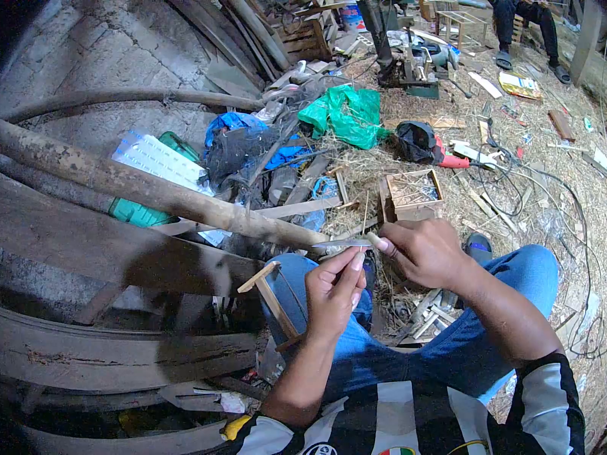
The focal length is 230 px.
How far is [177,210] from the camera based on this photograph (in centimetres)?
53.8

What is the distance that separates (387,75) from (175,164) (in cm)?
105.4

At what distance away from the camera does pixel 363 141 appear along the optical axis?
88.0 cm

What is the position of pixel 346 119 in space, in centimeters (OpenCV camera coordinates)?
(16.6, -44.0, 87.0)

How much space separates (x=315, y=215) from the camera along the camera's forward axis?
0.954 metres

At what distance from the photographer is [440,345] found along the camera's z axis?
0.389 m

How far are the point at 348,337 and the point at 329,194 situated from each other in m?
0.621

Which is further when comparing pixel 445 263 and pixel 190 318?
pixel 190 318

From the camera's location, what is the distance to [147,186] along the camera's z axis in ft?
1.540

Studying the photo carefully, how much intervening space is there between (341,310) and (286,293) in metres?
0.160

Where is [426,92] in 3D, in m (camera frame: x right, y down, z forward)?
(0.555, -0.633, 0.840)

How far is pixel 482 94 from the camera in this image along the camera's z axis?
0.805 m

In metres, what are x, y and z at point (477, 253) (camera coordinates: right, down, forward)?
(0.613, 0.090, 0.660)

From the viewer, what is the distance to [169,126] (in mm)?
944

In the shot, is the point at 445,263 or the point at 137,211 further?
the point at 137,211

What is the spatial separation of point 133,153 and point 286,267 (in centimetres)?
86.9

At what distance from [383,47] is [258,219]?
92.4 centimetres

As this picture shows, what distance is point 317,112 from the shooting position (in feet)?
2.895

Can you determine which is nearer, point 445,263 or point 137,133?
point 445,263

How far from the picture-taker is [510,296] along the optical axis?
20.6 cm

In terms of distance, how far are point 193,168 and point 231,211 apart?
1.521 feet
